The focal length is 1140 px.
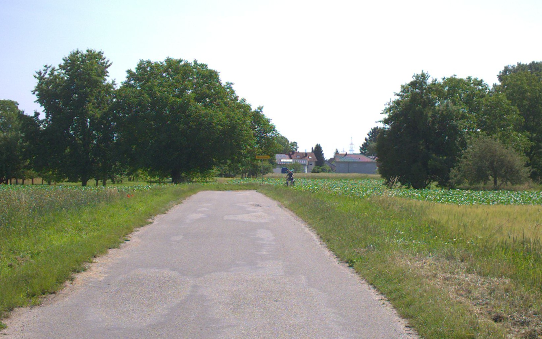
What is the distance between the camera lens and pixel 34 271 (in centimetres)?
1335

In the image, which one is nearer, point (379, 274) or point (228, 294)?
point (228, 294)

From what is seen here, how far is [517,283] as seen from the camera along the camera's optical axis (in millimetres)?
12408

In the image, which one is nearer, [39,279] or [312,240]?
[39,279]

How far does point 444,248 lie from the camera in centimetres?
1672

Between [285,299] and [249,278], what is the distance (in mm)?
2112

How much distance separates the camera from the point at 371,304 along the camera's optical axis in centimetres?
1172

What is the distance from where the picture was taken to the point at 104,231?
22119 millimetres

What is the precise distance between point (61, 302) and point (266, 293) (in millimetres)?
2274

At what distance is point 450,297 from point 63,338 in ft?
12.7

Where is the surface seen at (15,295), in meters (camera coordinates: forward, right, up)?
(11.63, -2.62, -1.28)

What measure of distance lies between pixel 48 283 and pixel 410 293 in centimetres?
422

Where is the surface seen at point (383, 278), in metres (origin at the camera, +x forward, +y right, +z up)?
(13.84, 1.37, -1.31)

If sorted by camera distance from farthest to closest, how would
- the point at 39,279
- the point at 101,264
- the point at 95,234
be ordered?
the point at 95,234
the point at 101,264
the point at 39,279

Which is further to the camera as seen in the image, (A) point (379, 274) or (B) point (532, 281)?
(A) point (379, 274)

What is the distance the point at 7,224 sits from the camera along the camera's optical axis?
19.3 meters

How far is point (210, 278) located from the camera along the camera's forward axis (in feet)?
46.0

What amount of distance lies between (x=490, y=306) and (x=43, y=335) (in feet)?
14.0

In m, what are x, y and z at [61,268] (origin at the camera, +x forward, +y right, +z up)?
(14.34, -2.64, -1.23)

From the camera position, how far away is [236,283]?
13.6 m

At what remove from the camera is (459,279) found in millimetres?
13092

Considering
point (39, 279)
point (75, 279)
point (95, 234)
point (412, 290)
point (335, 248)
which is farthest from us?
point (95, 234)

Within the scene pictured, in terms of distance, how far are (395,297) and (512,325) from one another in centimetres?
240
